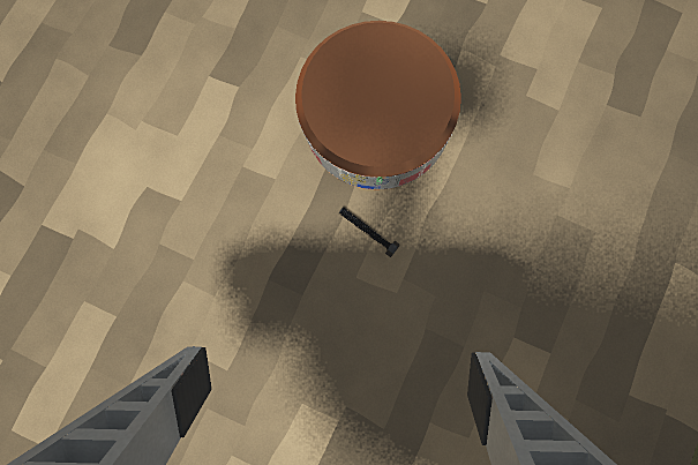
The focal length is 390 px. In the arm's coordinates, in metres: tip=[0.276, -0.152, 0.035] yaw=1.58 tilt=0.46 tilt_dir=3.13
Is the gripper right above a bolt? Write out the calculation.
Bolt: pixel (369, 232)
Where the gripper would land: (356, 325)
Error right in the picture: about 0.006 m
Error up in the picture: about 0.051 m
Picture right, in the arm's axes = (cos(yaw), sin(yaw)) = (cos(1.58), sin(1.58)) = (-0.009, 1.000)
Picture up, in the arm's axes = (-sin(yaw), cos(yaw)) = (-1.000, -0.009)
Move = error right * picture right + error up * picture up = 0.006 * (-0.009, 1.000) + 0.051 * (-1.000, -0.009) = (-0.051, 0.006) m
New position = tip + move = (0.276, -0.152) + (-0.051, 0.006) = (0.225, -0.146) m
Length of the move = sqrt((-0.051)^2 + 0.006^2) = 0.051 m
Lined up (within 0.02 m)? 0.051 >= 0.02, so no
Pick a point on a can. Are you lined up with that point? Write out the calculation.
Can: pixel (377, 103)
Where the gripper would land: (356, 325)
Error right in the picture: about 0.010 m
Error up in the picture: about 0.112 m
Picture right, in the arm's axes = (cos(yaw), sin(yaw)) = (cos(1.58), sin(1.58)) = (-0.009, 1.000)
Picture up, in the arm's axes = (-sin(yaw), cos(yaw)) = (-1.000, -0.009)
Move = error right * picture right + error up * picture up = 0.010 * (-0.009, 1.000) + 0.112 * (-1.000, -0.009) = (-0.112, 0.009) m
New position = tip + move = (0.276, -0.152) + (-0.112, 0.009) = (0.164, -0.143) m
Length of the move = sqrt((-0.112)^2 + 0.009^2) = 0.112 m
Lined up (within 0.02 m)? 0.112 >= 0.02, so no
